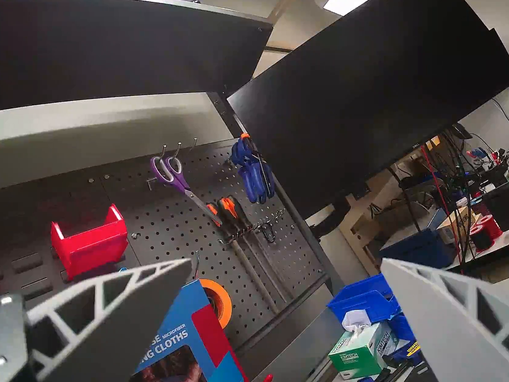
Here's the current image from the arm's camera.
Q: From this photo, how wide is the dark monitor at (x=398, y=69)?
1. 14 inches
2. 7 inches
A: 1.
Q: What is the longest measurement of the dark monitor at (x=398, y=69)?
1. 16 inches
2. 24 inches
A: 2.
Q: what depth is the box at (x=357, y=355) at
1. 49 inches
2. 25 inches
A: 2.
